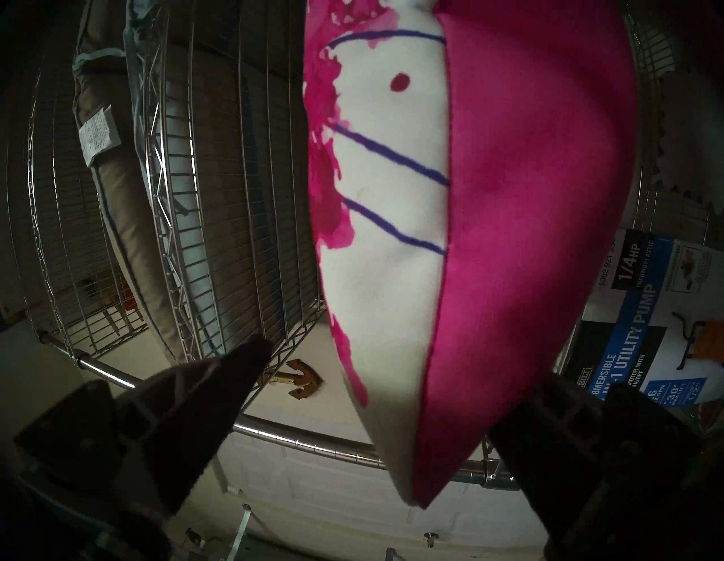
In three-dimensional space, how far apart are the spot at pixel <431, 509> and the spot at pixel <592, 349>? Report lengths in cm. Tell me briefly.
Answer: Best guess: 124.3 cm.
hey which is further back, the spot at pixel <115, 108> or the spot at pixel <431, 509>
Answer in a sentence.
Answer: The spot at pixel <431, 509> is deeper.
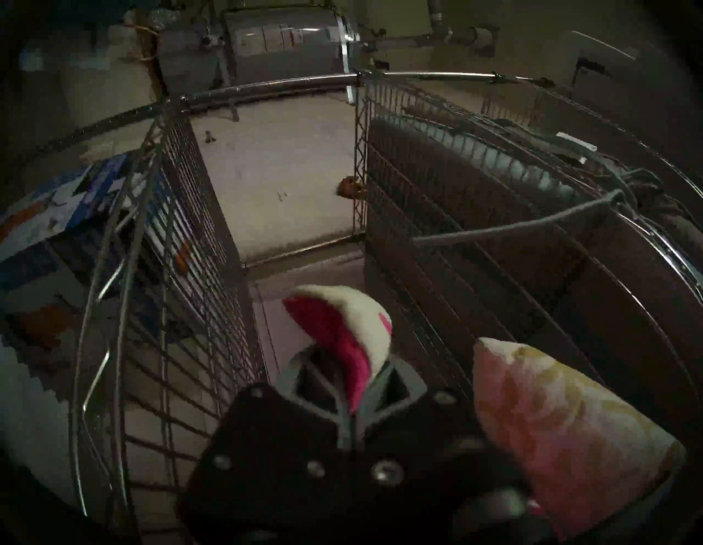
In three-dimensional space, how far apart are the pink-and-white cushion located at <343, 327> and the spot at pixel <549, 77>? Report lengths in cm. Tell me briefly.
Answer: Best guess: 247.5 cm.
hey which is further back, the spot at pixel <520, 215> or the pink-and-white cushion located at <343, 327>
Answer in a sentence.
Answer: The spot at pixel <520, 215> is deeper.
